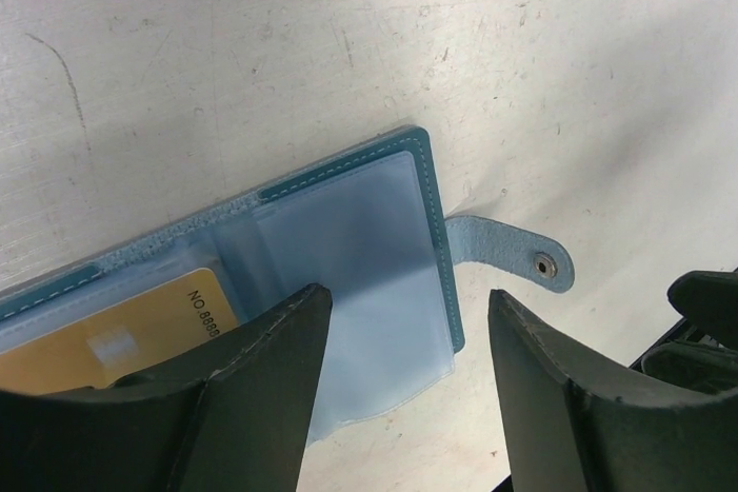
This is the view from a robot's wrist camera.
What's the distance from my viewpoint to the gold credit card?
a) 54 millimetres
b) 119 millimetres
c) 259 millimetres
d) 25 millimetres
b) 119 millimetres
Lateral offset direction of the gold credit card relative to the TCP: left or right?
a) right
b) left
b) left
